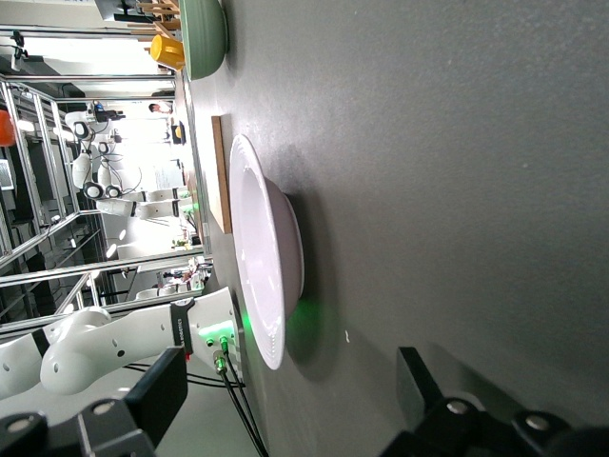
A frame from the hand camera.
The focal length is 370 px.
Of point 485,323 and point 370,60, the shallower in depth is point 485,323.
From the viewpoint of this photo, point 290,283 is 0.272 metres away.
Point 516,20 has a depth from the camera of 0.103 metres.
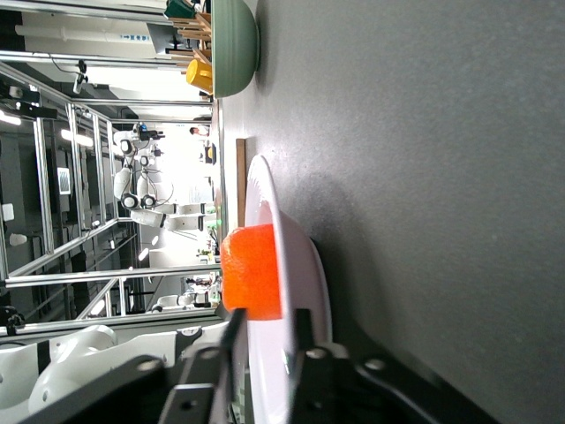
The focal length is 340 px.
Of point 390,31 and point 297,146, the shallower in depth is point 390,31.
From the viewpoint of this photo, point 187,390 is 0.092 metres away.
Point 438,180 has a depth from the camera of 0.104 metres.
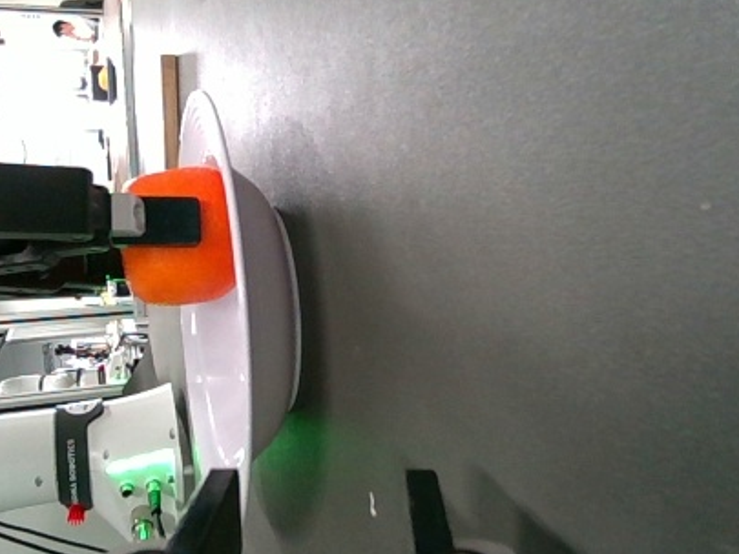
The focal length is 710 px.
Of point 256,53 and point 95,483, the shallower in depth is point 256,53.
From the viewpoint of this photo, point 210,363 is 0.404 metres away.
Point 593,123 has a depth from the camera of 0.126 metres.
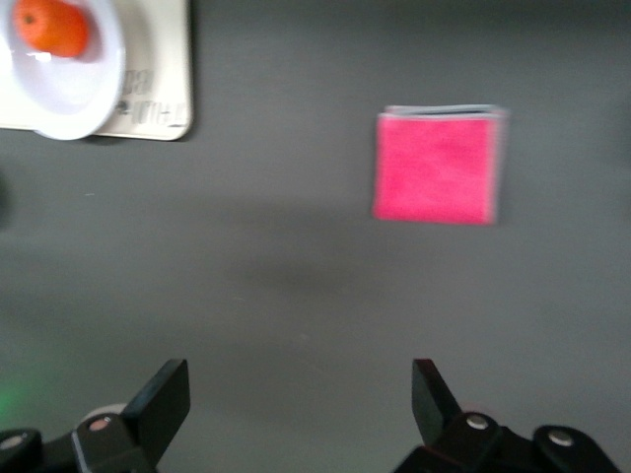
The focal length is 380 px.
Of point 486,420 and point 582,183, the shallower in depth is point 486,420.
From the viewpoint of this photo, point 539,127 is 0.377 metres away.
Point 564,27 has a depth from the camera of 0.352 metres.
